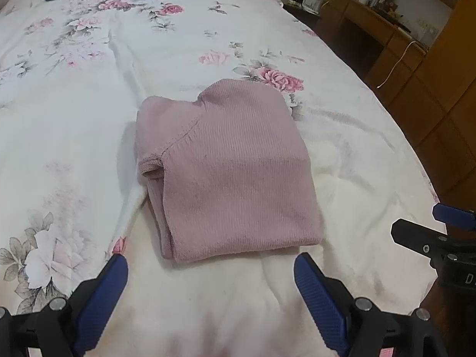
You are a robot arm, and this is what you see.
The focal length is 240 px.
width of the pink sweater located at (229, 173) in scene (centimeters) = 23.0
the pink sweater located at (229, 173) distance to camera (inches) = 11.5
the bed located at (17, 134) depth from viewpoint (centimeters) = 32.8
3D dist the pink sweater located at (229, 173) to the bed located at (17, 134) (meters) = 0.405
